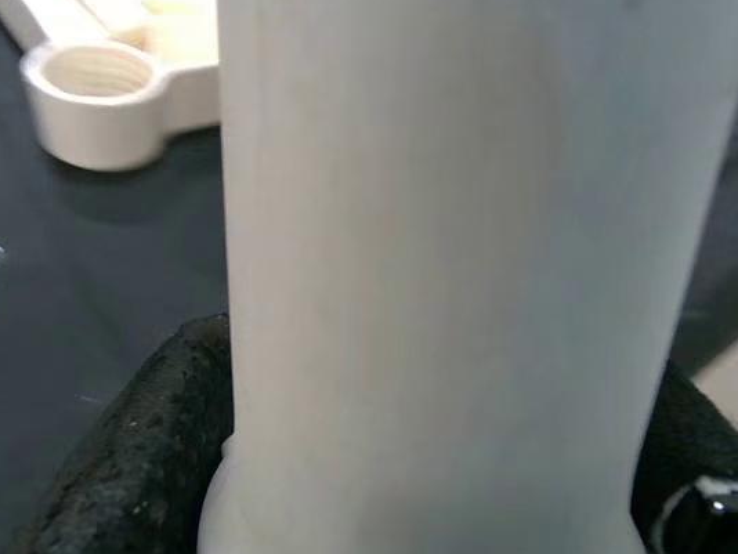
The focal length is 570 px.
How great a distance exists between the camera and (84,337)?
17.0 centimetres

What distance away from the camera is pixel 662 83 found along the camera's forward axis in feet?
0.16

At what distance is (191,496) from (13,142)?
22.6 cm

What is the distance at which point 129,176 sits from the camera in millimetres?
231

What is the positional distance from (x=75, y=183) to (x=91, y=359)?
0.09m

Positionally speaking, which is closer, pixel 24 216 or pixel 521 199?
pixel 521 199

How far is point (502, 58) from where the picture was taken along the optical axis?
0.150 ft

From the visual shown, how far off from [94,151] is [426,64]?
216 millimetres

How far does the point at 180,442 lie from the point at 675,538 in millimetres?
55

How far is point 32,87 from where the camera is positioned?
0.720 ft

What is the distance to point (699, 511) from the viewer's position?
0.06 m

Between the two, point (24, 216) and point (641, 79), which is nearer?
point (641, 79)

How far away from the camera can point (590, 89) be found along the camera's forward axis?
4.7 cm

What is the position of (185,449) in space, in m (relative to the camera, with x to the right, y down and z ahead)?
(-0.020, 0.019, 0.061)

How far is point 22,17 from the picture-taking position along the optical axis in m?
0.28

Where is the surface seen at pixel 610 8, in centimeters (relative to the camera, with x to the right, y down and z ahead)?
(1.9, -2.1, 4.5)
